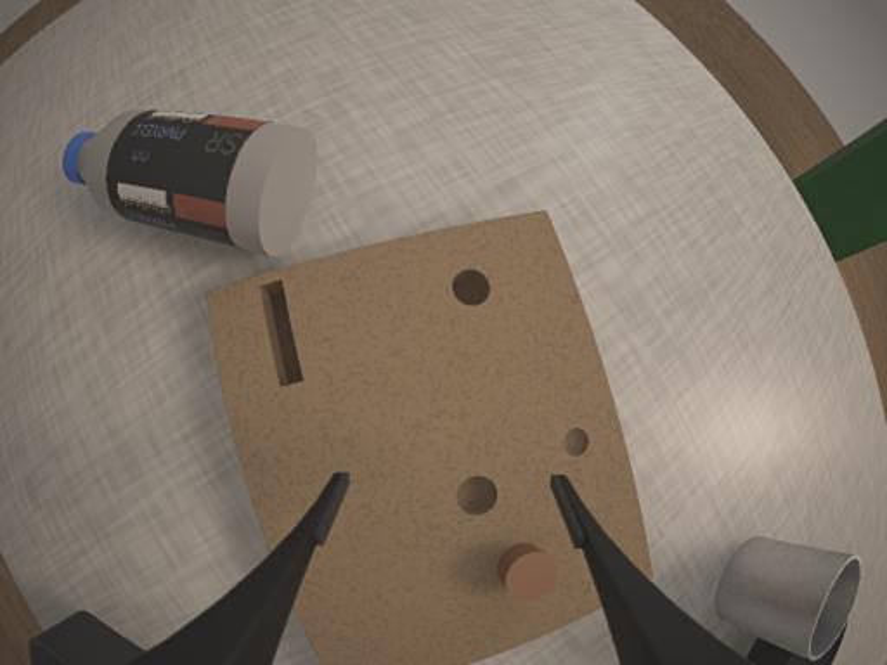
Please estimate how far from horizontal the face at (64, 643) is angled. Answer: Roughly 90 deg
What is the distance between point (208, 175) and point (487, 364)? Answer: Roughly 13 centimeters
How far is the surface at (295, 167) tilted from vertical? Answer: Roughly 0 deg
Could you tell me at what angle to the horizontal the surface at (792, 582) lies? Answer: Roughly 90 deg
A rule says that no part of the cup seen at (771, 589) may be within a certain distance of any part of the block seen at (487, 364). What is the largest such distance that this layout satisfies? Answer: Roughly 8 centimeters
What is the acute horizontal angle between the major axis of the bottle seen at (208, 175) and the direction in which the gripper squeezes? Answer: Roughly 14 deg
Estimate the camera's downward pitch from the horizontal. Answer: Roughly 76 deg
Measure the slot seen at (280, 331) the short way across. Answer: Roughly 1 centimeter
